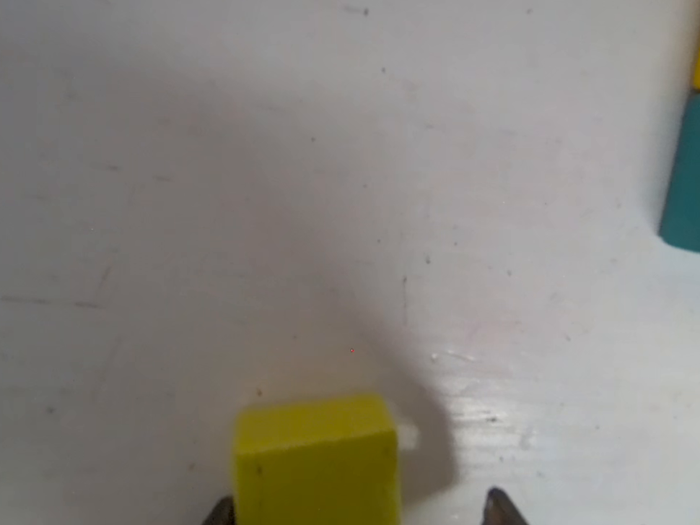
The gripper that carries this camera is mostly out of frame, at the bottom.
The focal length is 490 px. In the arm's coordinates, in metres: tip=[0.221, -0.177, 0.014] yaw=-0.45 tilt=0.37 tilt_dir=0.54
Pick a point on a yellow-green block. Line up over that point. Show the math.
Yellow-green block: pixel (314, 452)
Going straight down, the gripper lands at: (358, 512)
Offset right in the picture ≈ -0.010 m
Offset up in the picture ≈ 0.021 m
Picture right, in the arm's axes = (cos(yaw), sin(yaw)) = (cos(-0.45), sin(-0.45)) = (0.900, -0.435)
Picture up, in the arm's axes = (-sin(yaw), cos(yaw)) = (0.435, 0.900)
Move = offset right · picture right + offset up · picture up = -0.010 · (0.900, -0.435) + 0.021 · (0.435, 0.900) = (0.000, 0.023) m
New position = tip + move = (0.221, -0.177) + (0.000, 0.023) = (0.221, -0.154) m
Distance to move = √(0.000² + 0.023²) = 0.023 m
Lined up already (within 0.02 m)? 0.023 ≥ 0.02, so no
